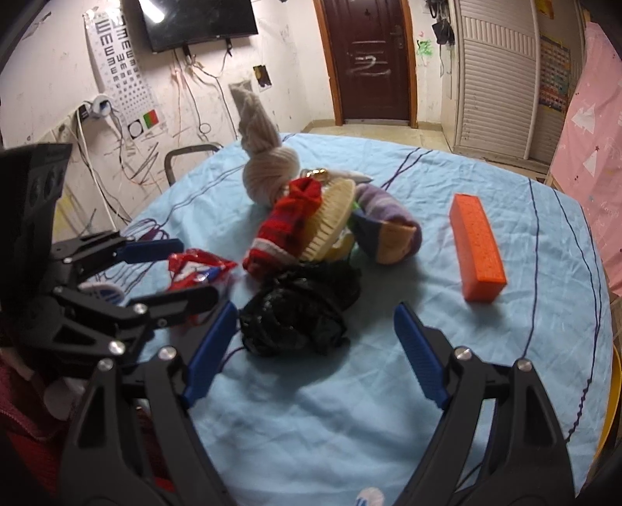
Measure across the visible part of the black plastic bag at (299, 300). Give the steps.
Actual span ≈ 4.4 cm
Edges: (299, 265), (301, 349)
Span in the image = √((301 − 299)² + (349 − 265)²) = 84 px
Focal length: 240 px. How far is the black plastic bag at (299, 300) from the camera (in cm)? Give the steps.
Distance = focal length × actual span / span in the image = 240 × 4.4 / 84 = 12.6 cm
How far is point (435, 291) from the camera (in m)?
0.14
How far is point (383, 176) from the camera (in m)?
0.24
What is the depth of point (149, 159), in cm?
79.9
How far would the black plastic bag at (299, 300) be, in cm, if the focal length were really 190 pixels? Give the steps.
Distance = focal length × actual span / span in the image = 190 × 4.4 / 84 = 10.0 cm
